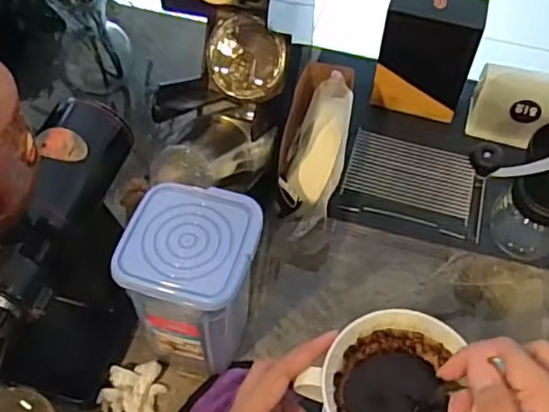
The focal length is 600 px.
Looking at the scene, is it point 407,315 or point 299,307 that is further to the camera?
point 299,307

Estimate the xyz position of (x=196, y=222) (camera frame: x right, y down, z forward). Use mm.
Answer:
(-65, 14, 512)

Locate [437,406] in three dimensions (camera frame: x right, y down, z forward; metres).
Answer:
(0.118, 0.145, 0.432)

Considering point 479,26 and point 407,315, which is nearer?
point 407,315

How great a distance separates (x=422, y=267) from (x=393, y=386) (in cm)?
28.8

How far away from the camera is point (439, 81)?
30.38 inches

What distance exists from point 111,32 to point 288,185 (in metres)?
0.332

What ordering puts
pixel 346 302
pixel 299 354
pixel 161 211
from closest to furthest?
pixel 299 354, pixel 161 211, pixel 346 302

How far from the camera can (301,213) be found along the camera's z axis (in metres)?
0.705

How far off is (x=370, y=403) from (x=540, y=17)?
8.166ft

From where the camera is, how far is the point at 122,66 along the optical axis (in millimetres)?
847

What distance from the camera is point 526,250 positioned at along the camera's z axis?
710mm

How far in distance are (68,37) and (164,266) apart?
43.1 cm

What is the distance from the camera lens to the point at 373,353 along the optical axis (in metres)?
0.456

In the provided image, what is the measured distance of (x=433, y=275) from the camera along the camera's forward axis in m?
0.698

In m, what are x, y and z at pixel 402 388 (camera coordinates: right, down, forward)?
(0.094, 0.135, 0.441)

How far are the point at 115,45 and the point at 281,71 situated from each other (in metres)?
0.254

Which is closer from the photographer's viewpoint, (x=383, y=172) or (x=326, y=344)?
(x=326, y=344)

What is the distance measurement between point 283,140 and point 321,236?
121 mm

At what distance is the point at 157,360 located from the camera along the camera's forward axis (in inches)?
25.12

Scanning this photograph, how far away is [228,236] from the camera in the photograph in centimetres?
50.6

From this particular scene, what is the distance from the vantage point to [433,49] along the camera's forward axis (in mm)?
744

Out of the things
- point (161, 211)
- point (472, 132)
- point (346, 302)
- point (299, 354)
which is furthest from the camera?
point (472, 132)
